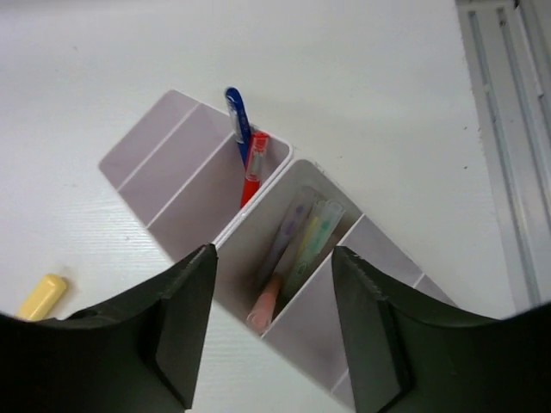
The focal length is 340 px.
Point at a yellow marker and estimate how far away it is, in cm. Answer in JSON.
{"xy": [46, 292], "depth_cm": 31.0}
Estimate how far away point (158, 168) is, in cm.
25.7
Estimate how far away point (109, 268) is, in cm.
32.6
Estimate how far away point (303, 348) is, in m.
0.196
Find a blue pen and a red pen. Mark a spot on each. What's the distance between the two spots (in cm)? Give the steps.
Blue pen: at (234, 101), depth ≈ 19.6 cm
Red pen: at (259, 139), depth ≈ 20.5 cm
Offset across the image ≈ 2.5 cm
Depth offset = 20.5 − 19.6 = 0.9 cm
Distance = √(offset across the image² + depth offset²) = √(2.5² + 0.9²) = 2.7 cm
